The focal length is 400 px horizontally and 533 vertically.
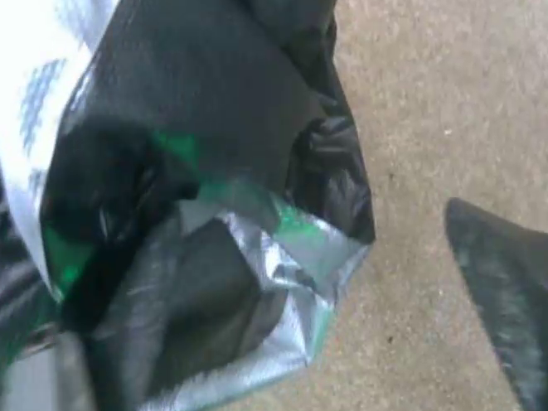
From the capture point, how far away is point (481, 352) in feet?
1.027

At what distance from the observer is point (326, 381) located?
0.340 m

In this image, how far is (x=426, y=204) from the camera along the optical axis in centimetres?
35.3

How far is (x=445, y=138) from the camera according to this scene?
0.361 metres

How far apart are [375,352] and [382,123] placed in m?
0.160

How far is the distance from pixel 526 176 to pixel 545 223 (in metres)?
0.033

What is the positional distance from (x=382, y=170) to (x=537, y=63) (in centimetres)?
15.0

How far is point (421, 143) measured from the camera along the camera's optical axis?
0.367 m

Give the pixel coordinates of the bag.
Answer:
[213, 267]

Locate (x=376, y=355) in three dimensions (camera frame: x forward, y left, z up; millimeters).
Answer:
(333, -86, -94)

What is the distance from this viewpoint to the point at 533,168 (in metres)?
0.332

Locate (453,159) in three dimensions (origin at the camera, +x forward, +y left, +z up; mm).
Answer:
(355, -160, 31)

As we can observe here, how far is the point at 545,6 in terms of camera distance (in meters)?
0.356

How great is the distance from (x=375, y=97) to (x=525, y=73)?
0.424 feet

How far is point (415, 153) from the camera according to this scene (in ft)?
1.203
